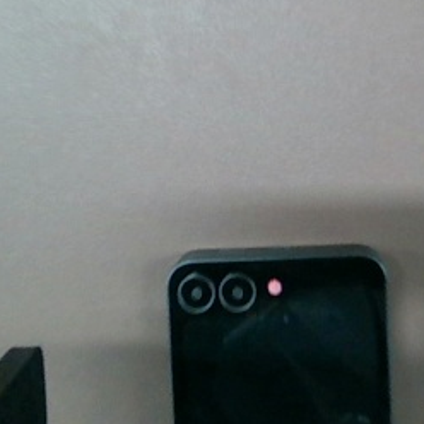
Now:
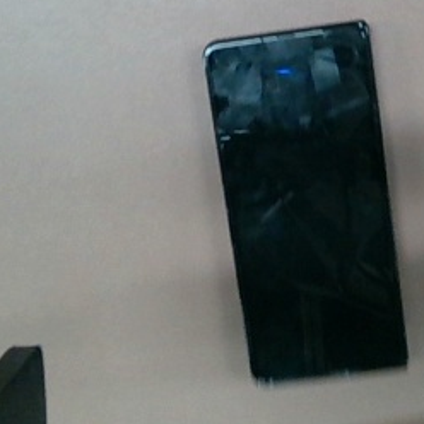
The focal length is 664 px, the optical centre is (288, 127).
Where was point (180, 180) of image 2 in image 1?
[130, 349]
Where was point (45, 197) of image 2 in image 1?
out of view
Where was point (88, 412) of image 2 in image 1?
out of view
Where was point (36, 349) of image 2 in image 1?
on the gripper
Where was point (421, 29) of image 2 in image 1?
out of view
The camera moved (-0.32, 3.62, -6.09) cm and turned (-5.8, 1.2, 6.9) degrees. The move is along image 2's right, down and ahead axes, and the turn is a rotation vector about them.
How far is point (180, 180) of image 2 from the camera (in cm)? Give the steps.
In image 1: (130, 349)
Lens distortion: small
With the camera's turn undone = (130, 349) rotated by (5.8, -1.2, -6.9) degrees = (143, 295)
Parallax in y = 295 - 180 = 115 px
Pixels from centre = 295 - 127 = 168 px
Depth = (focal length × move down - pixels from centre × move ahead) / parallax = (664 × 3.62 - 168 × (-6.09)) / 115 = (2403.68 - (-1023.12)) / 115 = 3426.8 / 115 = 29.8 cm
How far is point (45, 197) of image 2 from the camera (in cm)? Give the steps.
In image 1: out of view, so can't triangulate
Estimated depth ≈ 29.4 cm
